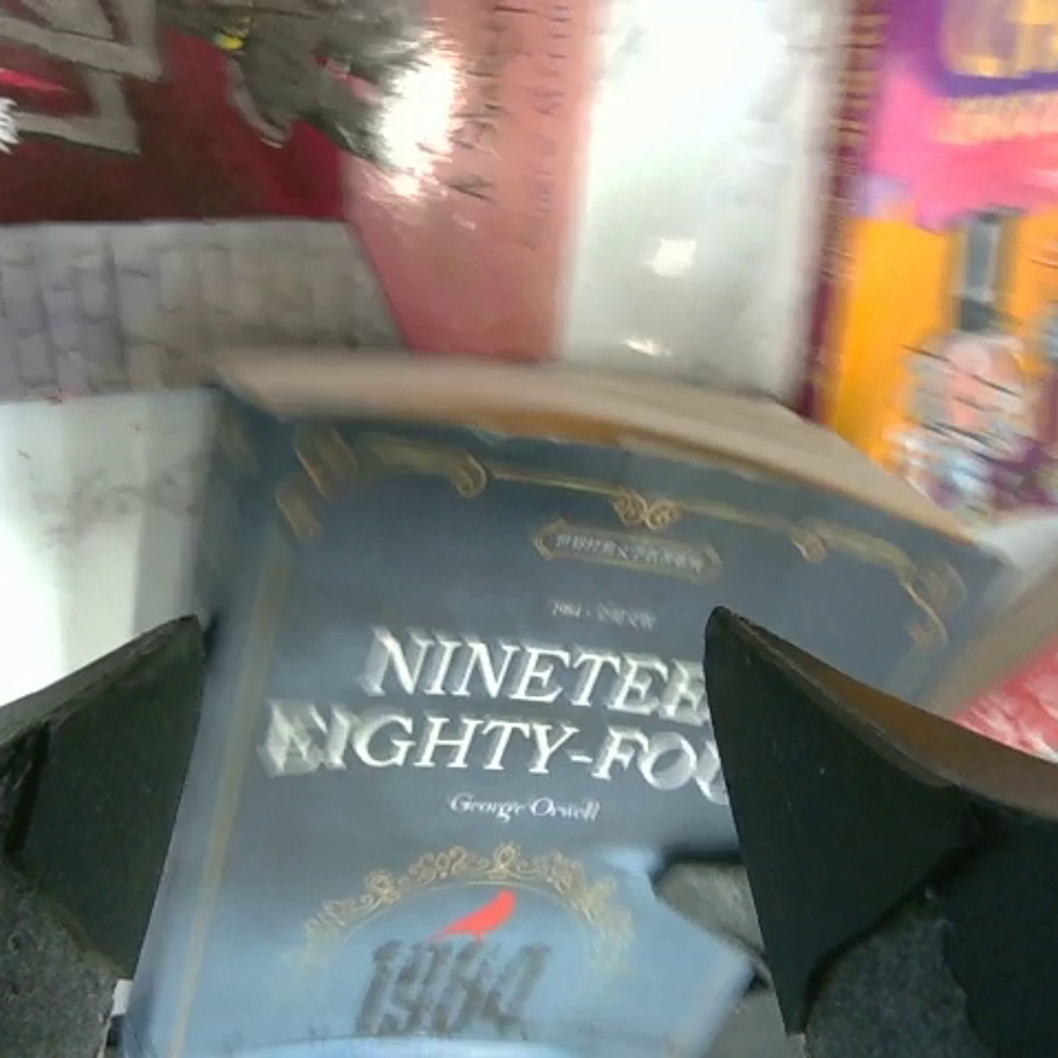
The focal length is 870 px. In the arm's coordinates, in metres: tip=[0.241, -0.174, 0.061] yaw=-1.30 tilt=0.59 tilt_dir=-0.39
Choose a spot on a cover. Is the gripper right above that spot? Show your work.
Cover: at (457, 759)
Spot straight below the gripper: (434, 615)
Gap right in the image ≈ 0.006 m
Gap up in the image ≈ -0.036 m
Image right, in the arm's axes = (cos(yaw), sin(yaw)) = (cos(-1.30), sin(-1.30)) = (0.267, -0.964)
Image up, in the arm's axes = (-sin(yaw), cos(yaw)) = (0.964, 0.267)
Move = gap right × image right + gap up × image up = 0.006 × (0.267, -0.964) + (-0.036) × (0.964, 0.267) = (-0.033, -0.015) m
New position = tip + move = (0.241, -0.174) + (-0.033, -0.015) = (0.208, -0.189) m
Length of the move = √((-0.033)² + (-0.015)²) = 0.036 m
Lined up (within 0.02 m)? 0.036 ≥ 0.02, so no
